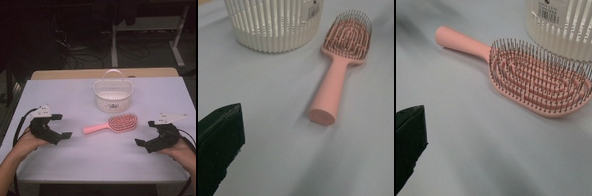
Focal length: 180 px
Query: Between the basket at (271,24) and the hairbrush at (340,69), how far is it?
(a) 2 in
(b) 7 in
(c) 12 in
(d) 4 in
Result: (d) 4 in
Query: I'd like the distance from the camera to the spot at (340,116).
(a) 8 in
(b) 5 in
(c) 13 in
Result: (a) 8 in
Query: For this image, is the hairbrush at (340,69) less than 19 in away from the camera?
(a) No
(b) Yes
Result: (b) Yes
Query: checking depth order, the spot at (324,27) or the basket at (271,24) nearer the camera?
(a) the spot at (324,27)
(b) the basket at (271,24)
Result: (b) the basket at (271,24)
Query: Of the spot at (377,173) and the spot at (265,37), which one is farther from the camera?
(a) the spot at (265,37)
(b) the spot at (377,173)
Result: (a) the spot at (265,37)
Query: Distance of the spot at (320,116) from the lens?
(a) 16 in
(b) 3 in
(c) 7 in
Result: (c) 7 in
